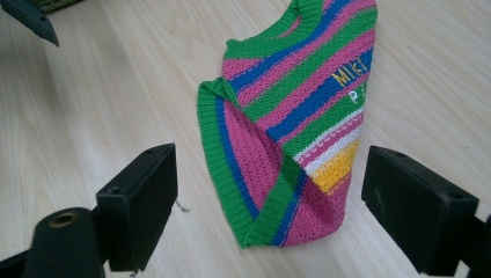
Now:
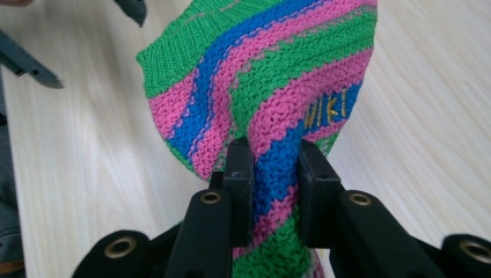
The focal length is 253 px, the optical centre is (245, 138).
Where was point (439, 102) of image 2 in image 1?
[385, 68]
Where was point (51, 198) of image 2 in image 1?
out of view
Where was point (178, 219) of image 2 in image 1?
hidden
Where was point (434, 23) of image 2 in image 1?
out of view
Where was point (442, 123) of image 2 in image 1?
[391, 88]
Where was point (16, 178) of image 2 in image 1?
out of view
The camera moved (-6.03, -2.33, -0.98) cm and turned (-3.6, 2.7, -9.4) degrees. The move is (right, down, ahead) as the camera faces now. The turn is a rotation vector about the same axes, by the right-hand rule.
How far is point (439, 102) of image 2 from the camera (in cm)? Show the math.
Same point in image 1: (385, 68)
Lens distortion: small
Corrected for the turn = (385, 68) rotated by (3.6, -2.7, 9.4) degrees = (383, 76)
Parallax in x = 383 - 439 = -56 px
Pixels from centre = 383 - 245 = 138 px
Depth = (focal length * move right - pixels from centre * move ahead) / parallax = (253 * (-6.03) - 138 * (-0.98)) / (-56) = (-1525.59 - (-135.24)) / (-56) = -1390.35 / (-56) = 24.8 cm
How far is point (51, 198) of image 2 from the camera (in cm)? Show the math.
Same point in image 1: out of view, so can't triangulate
Depth by eye ≈ 21.0 cm
